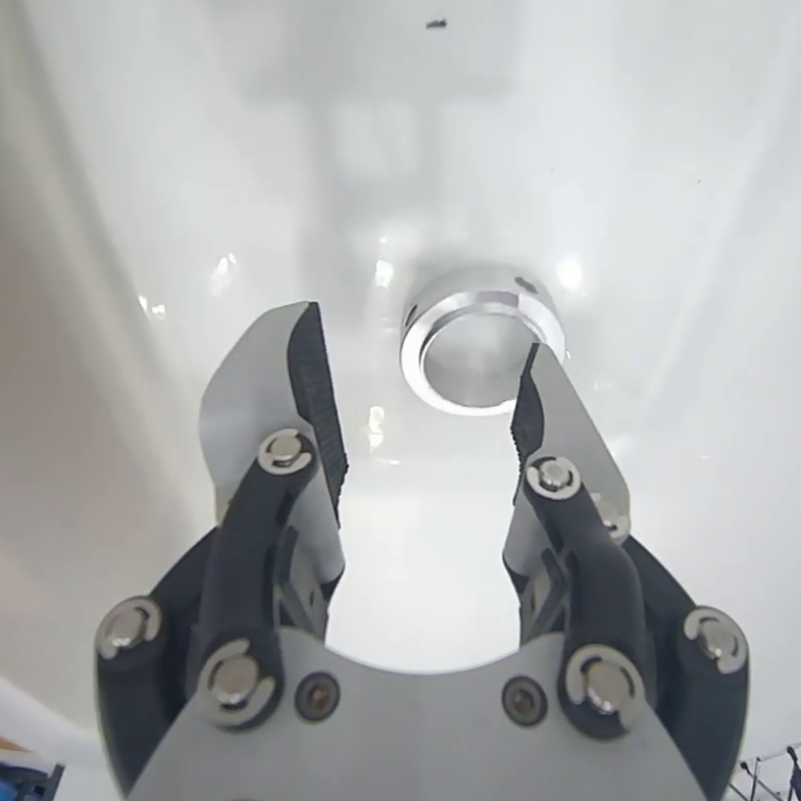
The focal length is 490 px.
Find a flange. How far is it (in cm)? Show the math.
Pixel: (473, 327)
Edges: (401, 368), (557, 316)
Size in the image = sqrt((557 - 401)^2 + (368 - 316)^2) = 164 px
Real size ≈ 4.8 cm
Distance = focal length * real size / size in the image = 490 * 4.8 / 164 = 14.3 cm
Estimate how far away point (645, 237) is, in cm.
13.7
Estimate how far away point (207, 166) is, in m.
0.122
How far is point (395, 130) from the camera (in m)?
0.118
